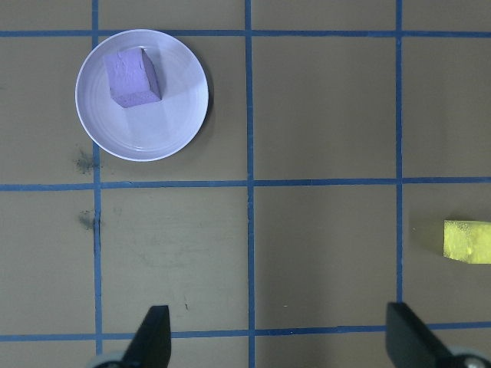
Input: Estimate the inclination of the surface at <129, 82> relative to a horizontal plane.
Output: 1°
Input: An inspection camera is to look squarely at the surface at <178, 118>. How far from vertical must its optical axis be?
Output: 5°
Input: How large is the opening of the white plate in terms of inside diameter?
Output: 7.3 in
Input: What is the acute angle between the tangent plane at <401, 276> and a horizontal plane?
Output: 0°
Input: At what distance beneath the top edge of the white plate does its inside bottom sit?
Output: 0.9 in
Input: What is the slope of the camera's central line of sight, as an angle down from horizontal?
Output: 89°
